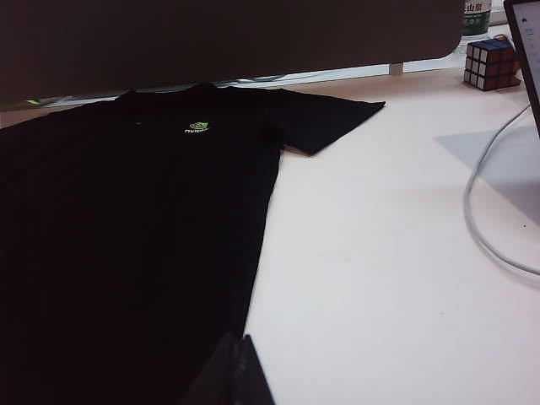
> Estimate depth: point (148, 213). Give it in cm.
39.9 cm.
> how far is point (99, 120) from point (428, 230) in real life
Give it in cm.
55.0 cm.
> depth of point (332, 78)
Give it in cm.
71.9 cm.
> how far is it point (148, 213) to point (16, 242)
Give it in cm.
13.3 cm.
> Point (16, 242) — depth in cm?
38.8 cm.
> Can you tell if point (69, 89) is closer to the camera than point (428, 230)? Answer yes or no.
No.
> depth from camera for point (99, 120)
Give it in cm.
64.2 cm.
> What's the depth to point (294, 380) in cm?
23.2 cm.
